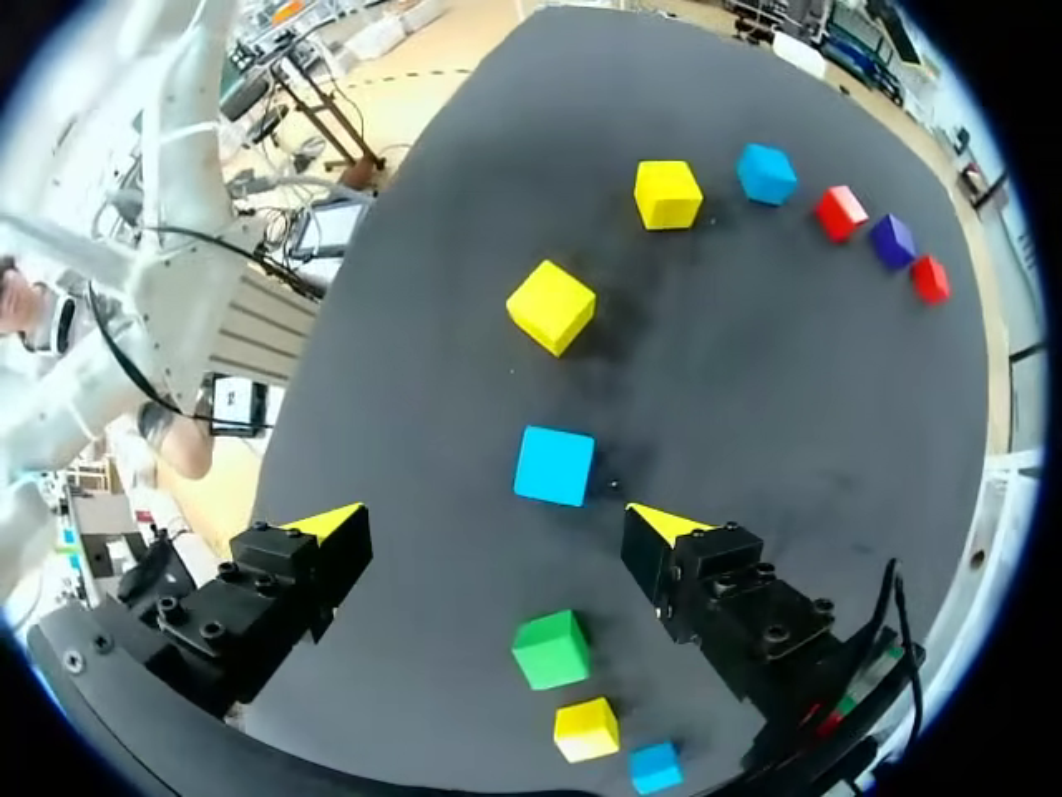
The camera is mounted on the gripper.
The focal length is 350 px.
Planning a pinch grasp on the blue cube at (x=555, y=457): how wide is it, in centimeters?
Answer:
Roughly 3.0 cm
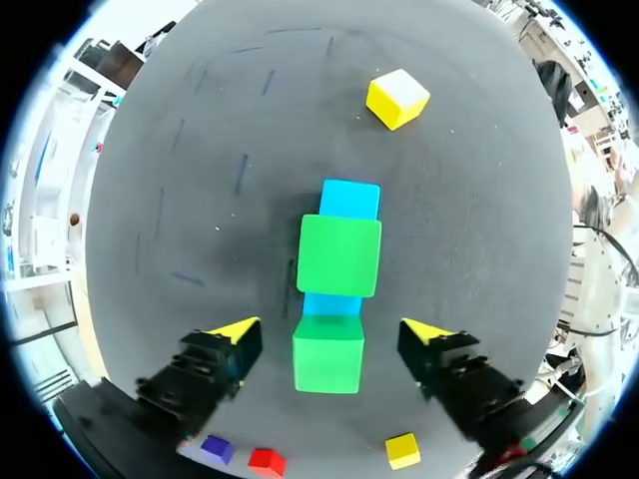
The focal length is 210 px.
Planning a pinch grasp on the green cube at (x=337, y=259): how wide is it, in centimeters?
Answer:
Roughly 3.0 cm
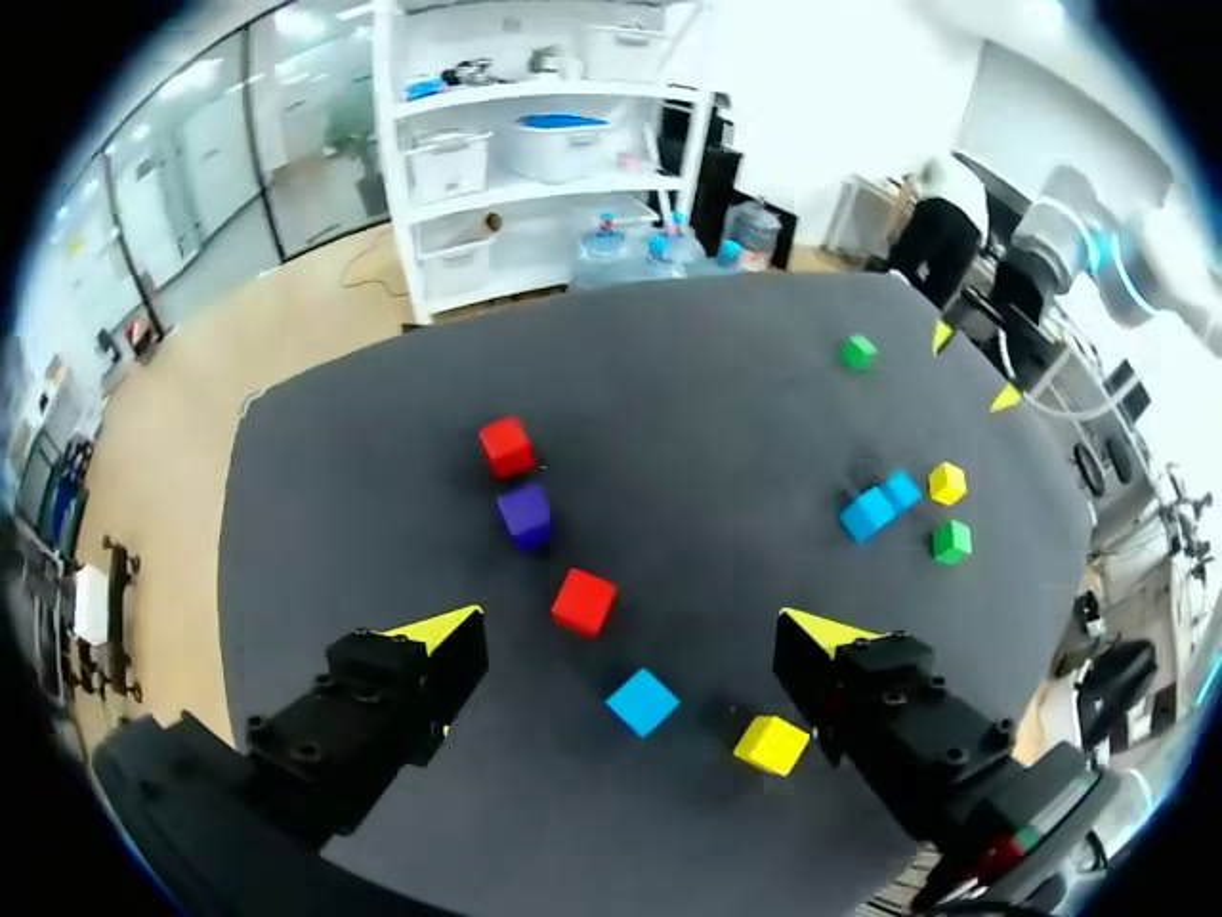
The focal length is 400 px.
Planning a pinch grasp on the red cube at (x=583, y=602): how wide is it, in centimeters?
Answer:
Roughly 3.0 cm
